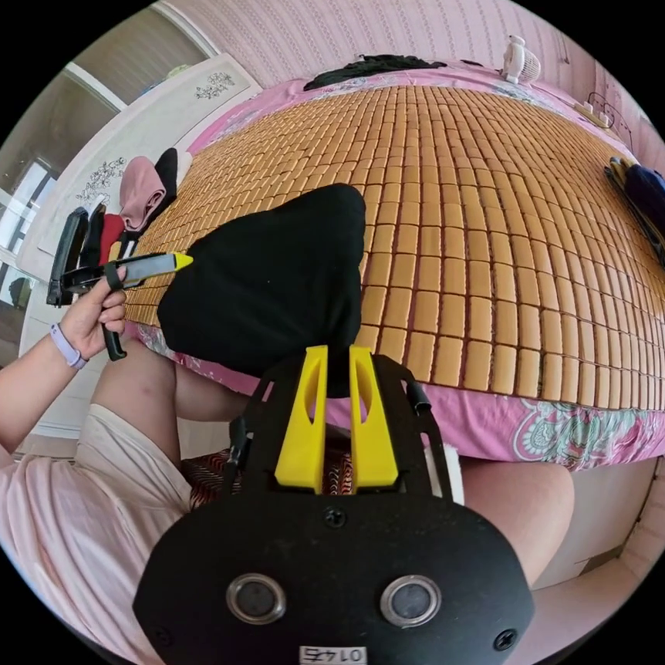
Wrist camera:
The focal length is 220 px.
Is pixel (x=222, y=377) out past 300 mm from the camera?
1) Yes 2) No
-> 1)
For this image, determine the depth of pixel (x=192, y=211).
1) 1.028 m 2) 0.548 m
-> 2)
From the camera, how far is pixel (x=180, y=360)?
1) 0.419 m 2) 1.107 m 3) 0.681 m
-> 1)
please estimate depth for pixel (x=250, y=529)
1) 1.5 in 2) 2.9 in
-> 1)
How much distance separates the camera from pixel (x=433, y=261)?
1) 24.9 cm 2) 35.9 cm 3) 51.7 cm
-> 1)
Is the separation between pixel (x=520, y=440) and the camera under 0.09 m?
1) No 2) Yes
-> 1)
